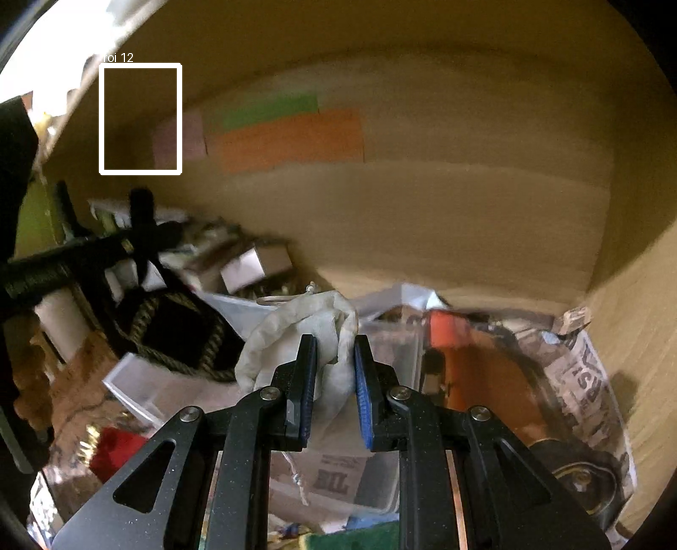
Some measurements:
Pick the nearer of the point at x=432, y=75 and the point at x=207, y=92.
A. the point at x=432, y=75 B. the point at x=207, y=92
A. the point at x=432, y=75
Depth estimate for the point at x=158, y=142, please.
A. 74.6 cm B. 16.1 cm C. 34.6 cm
C. 34.6 cm
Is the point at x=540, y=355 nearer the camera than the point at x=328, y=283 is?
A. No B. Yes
B. Yes
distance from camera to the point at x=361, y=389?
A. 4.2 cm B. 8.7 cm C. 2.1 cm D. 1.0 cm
B. 8.7 cm
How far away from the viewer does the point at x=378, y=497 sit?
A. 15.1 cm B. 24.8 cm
A. 15.1 cm
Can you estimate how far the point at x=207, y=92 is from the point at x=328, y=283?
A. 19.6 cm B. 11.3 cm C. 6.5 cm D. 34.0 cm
D. 34.0 cm
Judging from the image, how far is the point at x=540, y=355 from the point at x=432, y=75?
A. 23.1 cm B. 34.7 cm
B. 34.7 cm
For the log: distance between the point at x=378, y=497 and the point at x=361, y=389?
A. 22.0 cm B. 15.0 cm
B. 15.0 cm
